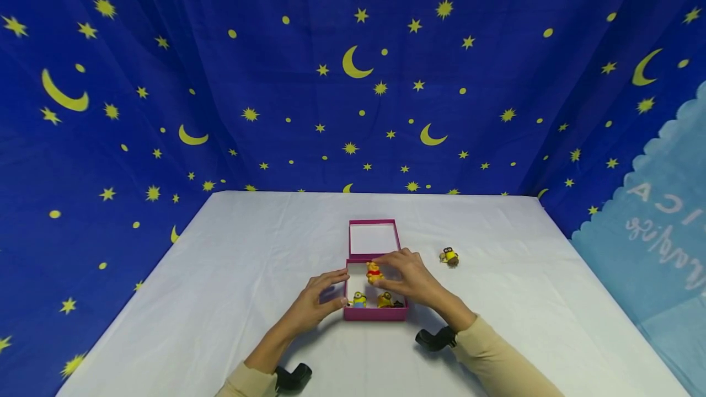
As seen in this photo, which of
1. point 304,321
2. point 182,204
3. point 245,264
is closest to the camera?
point 304,321

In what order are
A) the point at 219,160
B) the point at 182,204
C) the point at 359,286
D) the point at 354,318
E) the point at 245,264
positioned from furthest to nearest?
the point at 219,160
the point at 182,204
the point at 245,264
the point at 359,286
the point at 354,318

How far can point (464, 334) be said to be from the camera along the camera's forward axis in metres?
0.391

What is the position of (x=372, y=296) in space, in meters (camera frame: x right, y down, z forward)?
(0.036, 0.225, 0.537)

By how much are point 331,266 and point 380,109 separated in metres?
0.440

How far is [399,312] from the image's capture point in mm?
504

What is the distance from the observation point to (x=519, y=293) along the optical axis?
54.5 cm

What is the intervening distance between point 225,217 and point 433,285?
1.950ft

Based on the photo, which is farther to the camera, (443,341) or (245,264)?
(245,264)

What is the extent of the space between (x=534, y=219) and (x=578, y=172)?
0.556ft

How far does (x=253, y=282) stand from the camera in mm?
577

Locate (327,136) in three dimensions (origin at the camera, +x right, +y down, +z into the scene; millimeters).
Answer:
(-74, -187, 701)

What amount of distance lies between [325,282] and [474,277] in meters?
0.333

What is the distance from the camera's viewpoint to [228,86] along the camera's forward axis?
0.590 m

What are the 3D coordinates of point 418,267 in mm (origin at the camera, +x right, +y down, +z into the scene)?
(109, 133, 451)

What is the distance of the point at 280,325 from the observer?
0.416m

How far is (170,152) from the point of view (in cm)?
64.4

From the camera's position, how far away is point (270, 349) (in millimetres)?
390

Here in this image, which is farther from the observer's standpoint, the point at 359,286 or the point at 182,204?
the point at 182,204

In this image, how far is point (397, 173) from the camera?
775 mm

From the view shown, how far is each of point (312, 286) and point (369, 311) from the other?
129mm

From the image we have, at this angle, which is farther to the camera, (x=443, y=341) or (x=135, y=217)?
(x=135, y=217)

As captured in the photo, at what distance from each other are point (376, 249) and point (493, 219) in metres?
0.348
